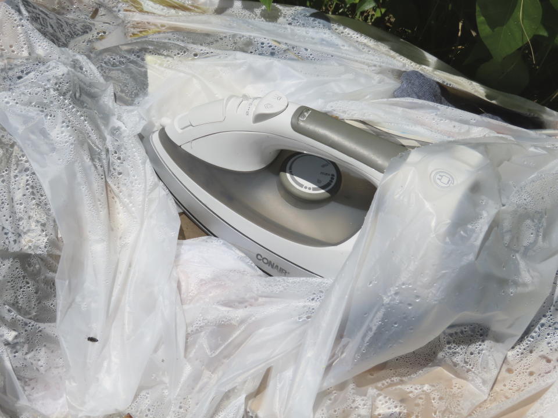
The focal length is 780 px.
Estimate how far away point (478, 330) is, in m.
0.530
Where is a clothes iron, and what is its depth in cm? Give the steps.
Location: (273, 180)
Edge pixels: (143, 138), (368, 208)
Span in pixels = √((368 − 143)² + (208 − 138)²) = 236 px
Actual span ≈ 18.5 cm
Depth = focal length × actual span ÷ span in pixels = 780 × 18.5 ÷ 236 = 61.1 cm
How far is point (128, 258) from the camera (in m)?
0.581
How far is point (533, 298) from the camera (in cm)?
51.8
